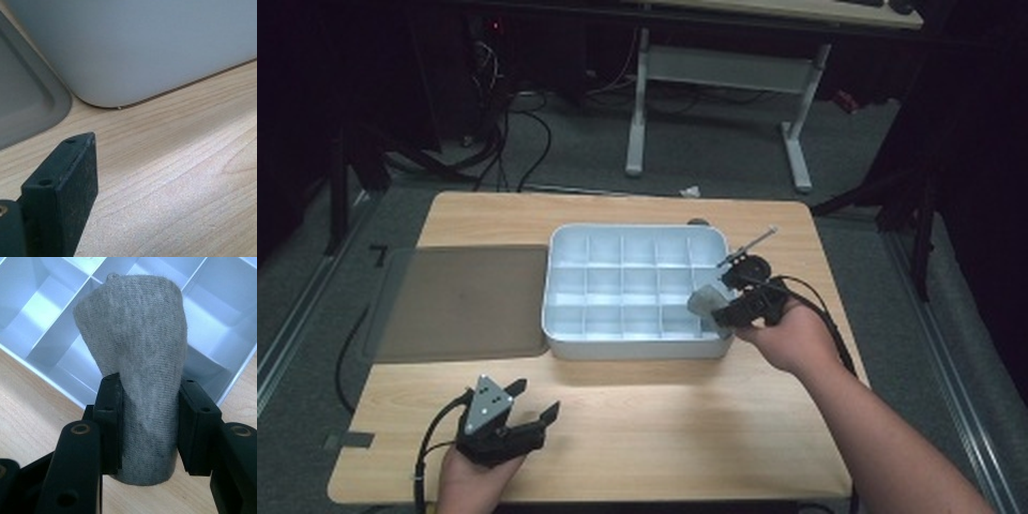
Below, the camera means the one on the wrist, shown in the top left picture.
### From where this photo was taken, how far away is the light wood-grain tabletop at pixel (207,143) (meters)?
0.173

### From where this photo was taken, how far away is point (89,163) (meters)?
0.094

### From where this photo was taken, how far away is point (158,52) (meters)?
0.171

